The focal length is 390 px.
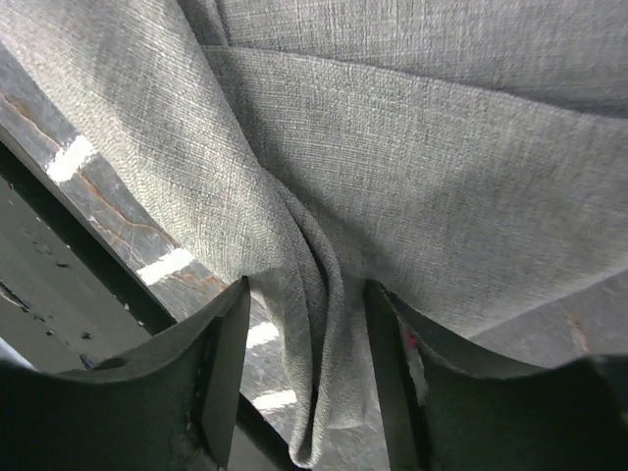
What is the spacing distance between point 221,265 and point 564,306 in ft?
0.412

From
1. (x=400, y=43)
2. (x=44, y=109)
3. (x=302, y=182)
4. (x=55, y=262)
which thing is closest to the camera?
(x=400, y=43)

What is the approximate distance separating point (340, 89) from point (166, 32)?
0.051 m

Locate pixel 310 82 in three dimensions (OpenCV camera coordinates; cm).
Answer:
(0.0, -4.6, 11.5)

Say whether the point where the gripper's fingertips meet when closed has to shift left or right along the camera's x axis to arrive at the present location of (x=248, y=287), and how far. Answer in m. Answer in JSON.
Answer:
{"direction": "left", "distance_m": 0.022}

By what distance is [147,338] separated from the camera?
21.2 cm

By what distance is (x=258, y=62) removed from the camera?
0.117 metres

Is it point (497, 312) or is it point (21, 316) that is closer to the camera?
point (497, 312)

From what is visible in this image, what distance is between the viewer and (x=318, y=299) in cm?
13.7

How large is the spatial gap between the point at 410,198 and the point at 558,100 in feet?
0.159

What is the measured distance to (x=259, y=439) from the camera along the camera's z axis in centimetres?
23.9

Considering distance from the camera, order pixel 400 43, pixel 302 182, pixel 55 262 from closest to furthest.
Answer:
pixel 400 43 → pixel 302 182 → pixel 55 262

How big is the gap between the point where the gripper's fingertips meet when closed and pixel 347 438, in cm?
11.4

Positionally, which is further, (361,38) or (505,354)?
(505,354)

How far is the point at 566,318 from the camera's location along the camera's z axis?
0.140 meters

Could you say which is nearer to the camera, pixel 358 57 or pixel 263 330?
pixel 358 57

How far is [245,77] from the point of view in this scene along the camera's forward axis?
0.120 m

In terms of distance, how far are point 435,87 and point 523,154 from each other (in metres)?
0.033

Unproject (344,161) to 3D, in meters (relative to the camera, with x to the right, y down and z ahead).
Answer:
(0.011, -0.024, 0.125)

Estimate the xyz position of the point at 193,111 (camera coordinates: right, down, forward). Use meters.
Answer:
(-0.035, -0.037, 0.114)

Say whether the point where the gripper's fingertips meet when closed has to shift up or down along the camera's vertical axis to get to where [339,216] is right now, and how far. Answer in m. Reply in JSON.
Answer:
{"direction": "up", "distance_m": 0.028}

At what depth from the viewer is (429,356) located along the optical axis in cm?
7.8

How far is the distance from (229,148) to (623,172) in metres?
0.113

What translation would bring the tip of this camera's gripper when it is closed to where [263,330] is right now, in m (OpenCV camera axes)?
(-0.022, 0.024, 0.036)

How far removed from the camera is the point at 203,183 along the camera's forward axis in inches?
4.84

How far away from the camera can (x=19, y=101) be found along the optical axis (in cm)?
15.5

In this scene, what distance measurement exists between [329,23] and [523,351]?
140mm
